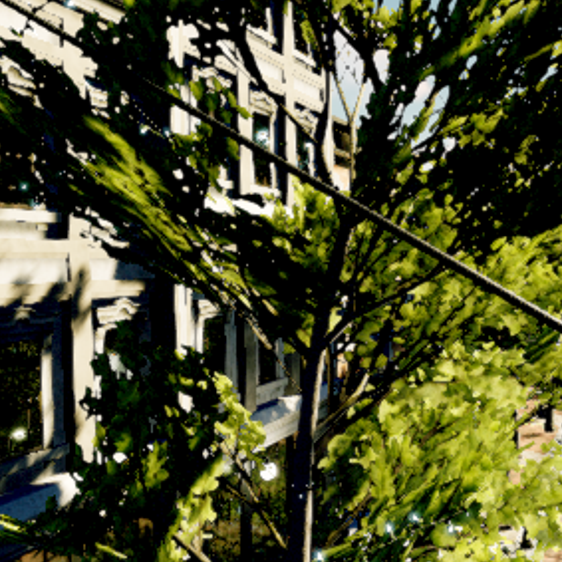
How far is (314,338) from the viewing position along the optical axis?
21.5ft

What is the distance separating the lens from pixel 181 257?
5.56m

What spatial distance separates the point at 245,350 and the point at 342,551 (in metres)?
6.81

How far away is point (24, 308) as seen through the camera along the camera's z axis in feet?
27.2

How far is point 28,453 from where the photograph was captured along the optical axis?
8.50 meters

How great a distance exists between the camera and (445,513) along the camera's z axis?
15.2 ft

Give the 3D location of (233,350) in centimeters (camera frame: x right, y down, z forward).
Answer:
(-75, 122, 1159)

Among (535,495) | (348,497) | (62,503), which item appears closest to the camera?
(535,495)

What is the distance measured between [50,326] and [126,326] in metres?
1.31

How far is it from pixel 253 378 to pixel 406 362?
524 cm

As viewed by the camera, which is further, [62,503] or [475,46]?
[62,503]

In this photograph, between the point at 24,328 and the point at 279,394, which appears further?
the point at 279,394

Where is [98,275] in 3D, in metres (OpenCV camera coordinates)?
(-2.40, -0.09, 9.26)

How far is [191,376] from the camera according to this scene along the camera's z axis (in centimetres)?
759

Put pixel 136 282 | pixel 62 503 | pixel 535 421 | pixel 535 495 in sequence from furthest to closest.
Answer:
pixel 535 421, pixel 136 282, pixel 62 503, pixel 535 495

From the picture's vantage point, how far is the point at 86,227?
902cm

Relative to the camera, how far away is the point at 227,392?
913 centimetres

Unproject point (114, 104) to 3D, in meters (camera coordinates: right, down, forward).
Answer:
(-1.48, -1.64, 6.21)

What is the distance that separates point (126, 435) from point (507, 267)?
14.5 ft

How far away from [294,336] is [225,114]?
2.36 meters

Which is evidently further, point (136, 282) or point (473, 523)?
point (136, 282)

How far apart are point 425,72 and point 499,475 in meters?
4.39

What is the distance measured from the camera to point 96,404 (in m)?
8.06
